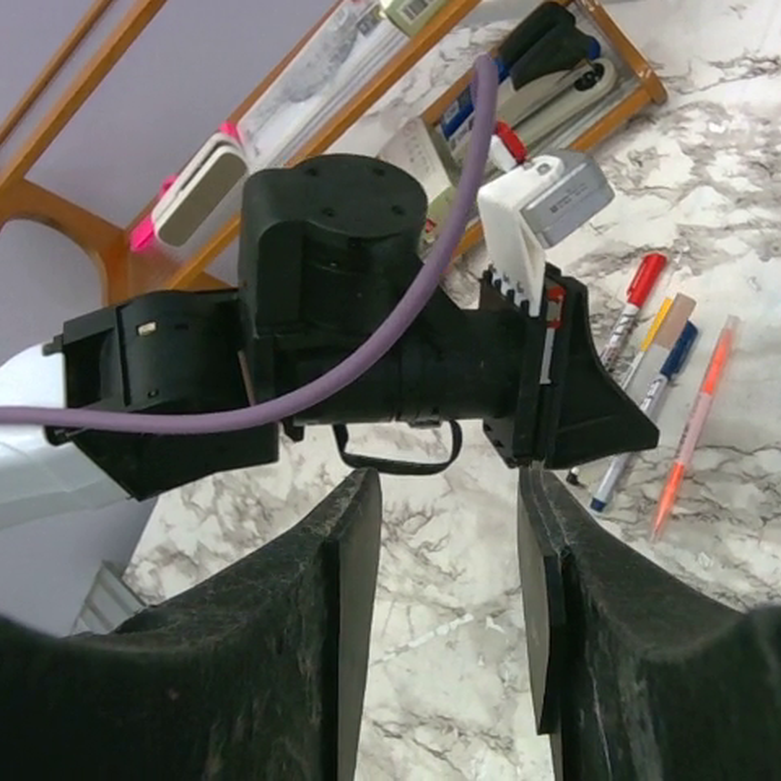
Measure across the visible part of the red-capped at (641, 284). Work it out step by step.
Actual size ≈ 4.0 cm
Endpoints: (632, 302), (659, 254)
Size in pixels = sqrt((659 - 632)^2 + (302 - 254)^2) = 55 px
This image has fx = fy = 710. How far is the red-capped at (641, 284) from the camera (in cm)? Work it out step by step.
Distance from the camera = focal length * actual size / size in pixels = 710 * 4.0 / 55 = 51.6 cm
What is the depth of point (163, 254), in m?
0.65
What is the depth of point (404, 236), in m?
0.27
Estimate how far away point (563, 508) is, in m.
0.12
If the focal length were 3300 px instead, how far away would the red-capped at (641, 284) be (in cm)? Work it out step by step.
Distance from the camera = focal length * actual size / size in pixels = 3300 * 4.0 / 55 = 240.0 cm
